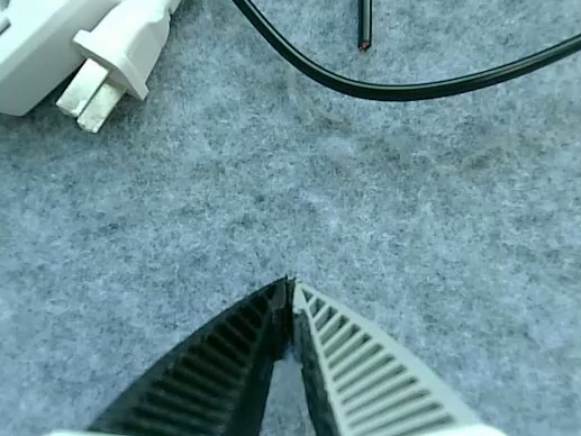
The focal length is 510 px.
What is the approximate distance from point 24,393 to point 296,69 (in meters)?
0.114

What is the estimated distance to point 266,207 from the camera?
13.6cm

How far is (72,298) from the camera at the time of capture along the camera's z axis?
0.459ft

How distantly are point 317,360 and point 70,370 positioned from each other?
0.257ft

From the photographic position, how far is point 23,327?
0.141 meters

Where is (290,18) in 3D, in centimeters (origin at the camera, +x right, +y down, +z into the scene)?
(0.0, -5.5, 14.1)

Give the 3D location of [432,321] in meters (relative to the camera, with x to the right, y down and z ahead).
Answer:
(0.036, 0.027, 0.129)

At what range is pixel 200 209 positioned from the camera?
0.453 ft

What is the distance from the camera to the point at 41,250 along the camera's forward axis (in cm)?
14.2

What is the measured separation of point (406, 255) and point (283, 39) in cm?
6.5

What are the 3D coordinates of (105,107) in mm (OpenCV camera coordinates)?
(-47, -28, 133)

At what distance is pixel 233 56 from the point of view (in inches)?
5.57

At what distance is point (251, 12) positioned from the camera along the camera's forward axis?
0.449 feet

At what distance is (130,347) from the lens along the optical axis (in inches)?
5.38

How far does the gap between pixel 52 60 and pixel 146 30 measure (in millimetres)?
25

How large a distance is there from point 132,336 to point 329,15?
102 millimetres

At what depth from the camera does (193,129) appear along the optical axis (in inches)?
5.54

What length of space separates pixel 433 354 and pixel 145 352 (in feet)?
0.246
